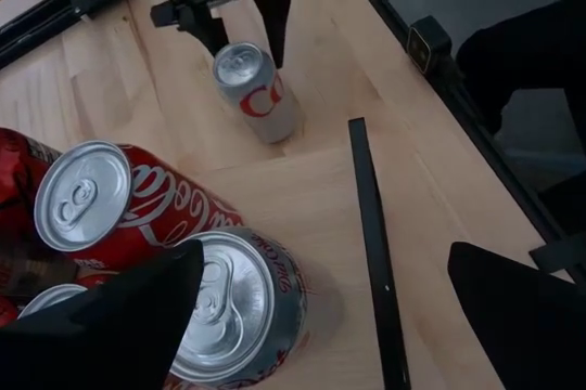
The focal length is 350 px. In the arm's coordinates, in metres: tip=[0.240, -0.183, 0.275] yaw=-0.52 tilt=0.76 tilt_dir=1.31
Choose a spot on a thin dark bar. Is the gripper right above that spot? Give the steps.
Thin dark bar: pixel (385, 304)
Spot straight below the gripper: (362, 300)
Gap right in the image ≈ 0.016 m
Gap up in the image ≈ -0.006 m
Image right, in the arm's axes = (cos(yaw), sin(yaw)) = (cos(-0.52), sin(-0.52)) = (0.868, -0.497)
Image up, in the arm's axes = (-sin(yaw), cos(yaw)) = (0.497, 0.868)
Move = gap right × image right + gap up × image up = 0.016 × (0.868, -0.497) + (-0.006) × (0.497, 0.868) = (0.011, -0.013) m
Target = tip + move = (0.240, -0.183) + (0.011, -0.013) = (0.251, -0.196) m
Distance to move = √(0.011² + (-0.013)²) = 0.017 m
Lined up (within 0.02 m)? 0.017 < 0.02, so yes
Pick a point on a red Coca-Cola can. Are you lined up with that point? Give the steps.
Red Coca-Cola can: pixel (119, 206)
Spot straight below the gripper: (362, 300)
Gap right in the image ≈ -0.092 m
Gap up in the image ≈ 0.030 m
Image right, in the arm's axes = (cos(yaw), sin(yaw)) = (cos(-0.52), sin(-0.52)) = (0.868, -0.497)
Image up, in the arm's axes = (-sin(yaw), cos(yaw)) = (0.497, 0.868)
Move = gap right × image right + gap up × image up = -0.092 × (0.868, -0.497) + 0.030 × (0.497, 0.868) = (-0.065, 0.072) m
Target = tip + move = (0.240, -0.183) + (-0.065, 0.072) = (0.175, -0.111) m
Distance to move = √((-0.065)² + 0.072²) = 0.097 m
Lined up (within 0.02 m)? 0.097 ≥ 0.02, so no
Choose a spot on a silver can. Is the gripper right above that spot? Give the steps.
Silver can: pixel (253, 88)
Spot straight below the gripper: (362, 300)
Gap right in the image ≈ -0.082 m
Gap up in the image ≈ 0.181 m
Image right, in the arm's axes = (cos(yaw), sin(yaw)) = (cos(-0.52), sin(-0.52)) = (0.868, -0.497)
Image up, in the arm's axes = (-sin(yaw), cos(yaw)) = (0.497, 0.868)
Move = gap right × image right + gap up × image up = -0.082 × (0.868, -0.497) + 0.181 × (0.497, 0.868) = (0.019, 0.198) m
Target = tip + move = (0.240, -0.183) + (0.019, 0.198) = (0.259, 0.015) m
Distance to move = √(0.019² + 0.198²) = 0.199 m
Lined up (within 0.02 m)? 0.199 ≥ 0.02, so no
